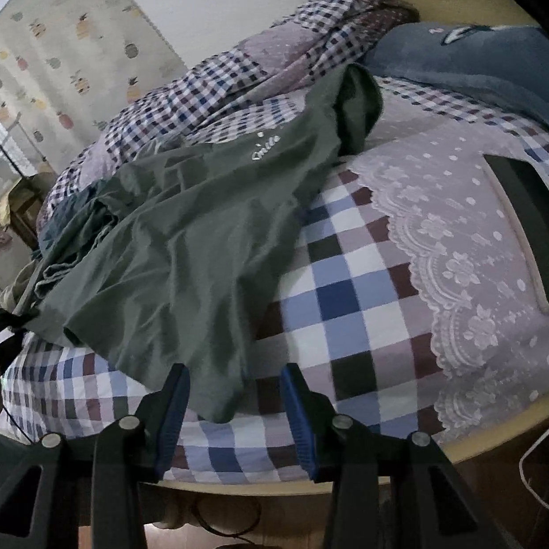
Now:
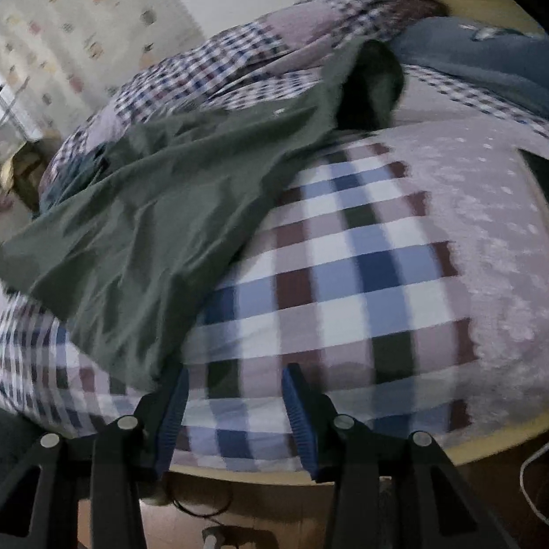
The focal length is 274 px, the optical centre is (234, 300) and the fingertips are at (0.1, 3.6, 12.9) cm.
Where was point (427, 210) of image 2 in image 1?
[390, 234]
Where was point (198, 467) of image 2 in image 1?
[196, 483]
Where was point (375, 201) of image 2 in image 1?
[341, 231]
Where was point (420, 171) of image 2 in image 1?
[384, 195]
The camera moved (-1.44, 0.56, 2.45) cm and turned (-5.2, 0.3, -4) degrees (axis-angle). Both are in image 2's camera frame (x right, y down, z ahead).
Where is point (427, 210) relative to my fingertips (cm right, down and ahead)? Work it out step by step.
Same point in image 1: (390, 234)
Lens distortion: too large to triangulate
Estimated depth ≈ 14.1 cm
Right of the camera ≈ 12.8 cm
Down from the camera ≈ -5.9 cm
From the fingertips = (right, down, depth) − fingertips = (12.8, -5.9, 14.1) − (0.1, 3.6, 12.9) = (12.7, -9.5, 1.2) cm
Between the fingers? no
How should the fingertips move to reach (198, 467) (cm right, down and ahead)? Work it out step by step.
Same point in image 1: (196, 483)
Lens distortion: too large to triangulate
Estimated depth ≈ 18.4 cm
Right of the camera ≈ -2.9 cm
Down from the camera ≈ 13.1 cm
From the fingertips = (right, down, depth) − fingertips = (-2.9, 13.1, 18.4) − (0.1, 3.6, 12.9) = (-3.0, 9.5, 5.5) cm
Between the fingers? no
